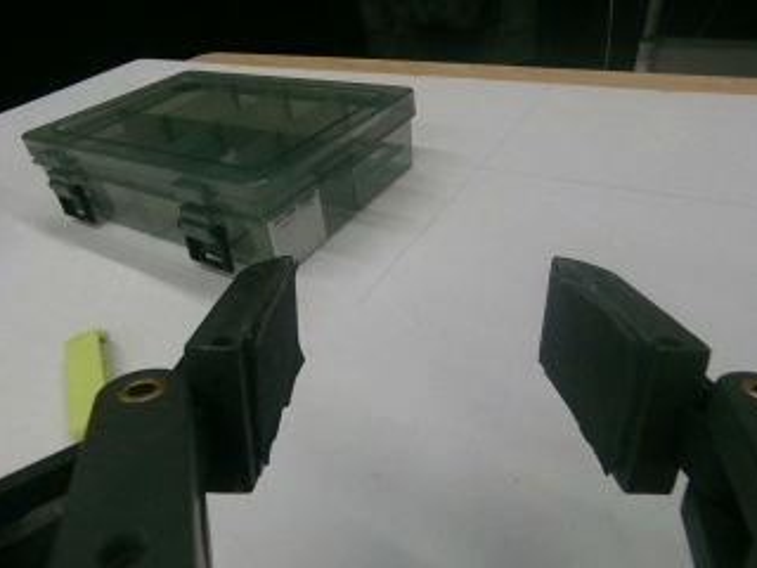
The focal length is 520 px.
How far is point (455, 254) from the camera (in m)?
0.244
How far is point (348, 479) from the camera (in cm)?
15.8
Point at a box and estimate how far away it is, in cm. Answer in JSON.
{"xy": [157, 171], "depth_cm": 24.1}
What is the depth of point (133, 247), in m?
0.283
